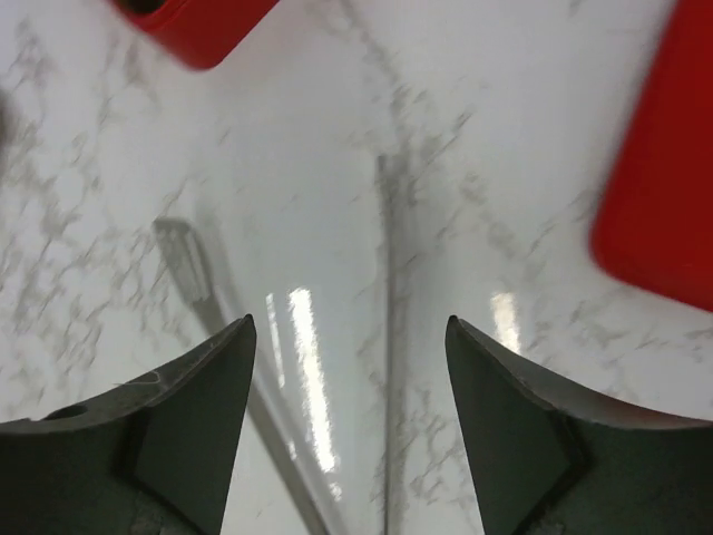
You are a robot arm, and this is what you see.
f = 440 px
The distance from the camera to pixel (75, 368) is 302 millimetres.
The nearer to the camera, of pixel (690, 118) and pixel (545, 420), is pixel (545, 420).
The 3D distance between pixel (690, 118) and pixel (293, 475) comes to 306 millimetres.
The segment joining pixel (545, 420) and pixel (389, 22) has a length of 256 millimetres.
